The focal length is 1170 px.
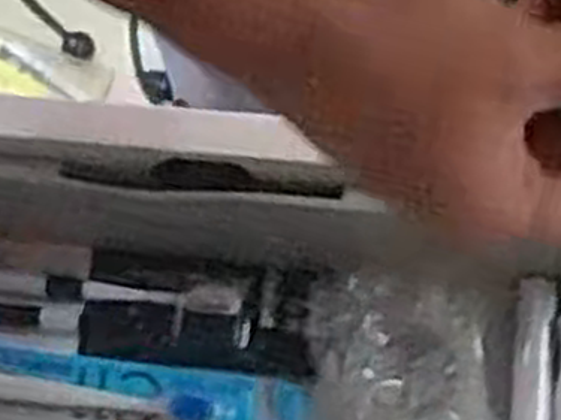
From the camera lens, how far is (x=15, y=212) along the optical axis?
56.0 cm

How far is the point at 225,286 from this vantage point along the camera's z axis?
21.98 inches

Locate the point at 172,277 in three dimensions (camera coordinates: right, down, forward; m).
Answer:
(-0.051, 0.032, 0.559)

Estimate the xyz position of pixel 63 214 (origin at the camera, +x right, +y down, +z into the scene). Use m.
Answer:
(-0.104, 0.002, 0.561)

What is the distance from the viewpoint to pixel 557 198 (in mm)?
335

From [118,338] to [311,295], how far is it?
0.092 meters

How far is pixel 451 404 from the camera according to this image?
52.9cm

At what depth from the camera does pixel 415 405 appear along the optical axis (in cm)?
52.9

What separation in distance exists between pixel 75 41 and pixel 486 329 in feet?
2.635

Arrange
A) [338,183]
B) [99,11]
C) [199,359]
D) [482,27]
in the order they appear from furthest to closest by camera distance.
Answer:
1. [99,11]
2. [199,359]
3. [338,183]
4. [482,27]

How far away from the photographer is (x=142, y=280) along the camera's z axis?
559mm

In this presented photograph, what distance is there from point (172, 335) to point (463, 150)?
0.268 meters

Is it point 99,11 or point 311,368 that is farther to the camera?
point 99,11

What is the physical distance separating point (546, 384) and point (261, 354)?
5.06 inches

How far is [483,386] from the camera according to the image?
53.3cm

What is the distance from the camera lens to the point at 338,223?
0.552 metres

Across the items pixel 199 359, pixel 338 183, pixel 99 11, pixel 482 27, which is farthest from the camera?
pixel 99 11

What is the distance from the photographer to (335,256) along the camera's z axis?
553 millimetres

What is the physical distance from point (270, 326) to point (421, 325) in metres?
0.069

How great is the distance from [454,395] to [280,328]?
83mm

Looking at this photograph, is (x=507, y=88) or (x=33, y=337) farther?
(x=33, y=337)

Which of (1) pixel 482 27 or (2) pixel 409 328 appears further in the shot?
(2) pixel 409 328

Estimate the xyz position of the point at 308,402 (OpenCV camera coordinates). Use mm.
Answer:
(12, 85, 533)
